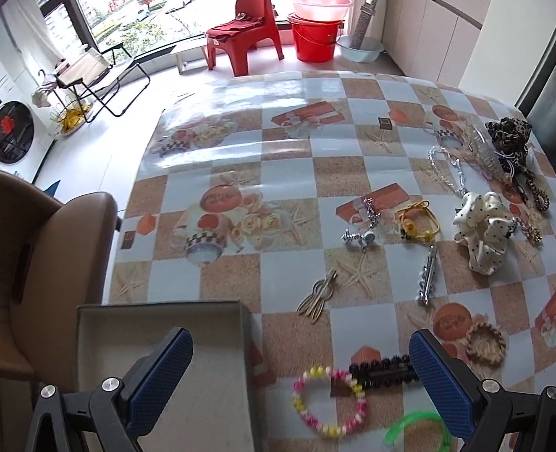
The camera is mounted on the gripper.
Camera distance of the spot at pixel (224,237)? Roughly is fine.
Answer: 11 in
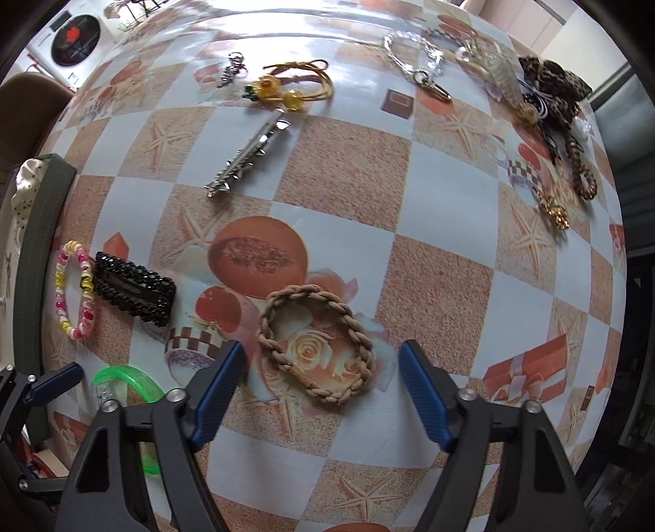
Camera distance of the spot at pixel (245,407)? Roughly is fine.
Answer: 5 in
